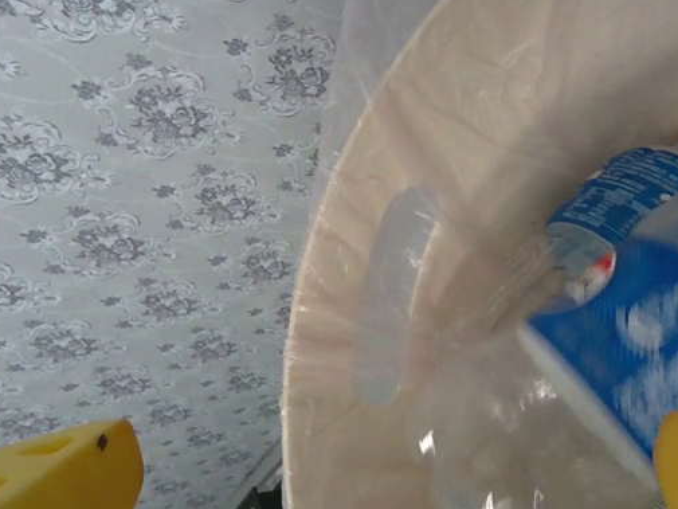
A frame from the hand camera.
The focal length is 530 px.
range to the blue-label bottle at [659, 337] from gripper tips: 8.9 centimetres
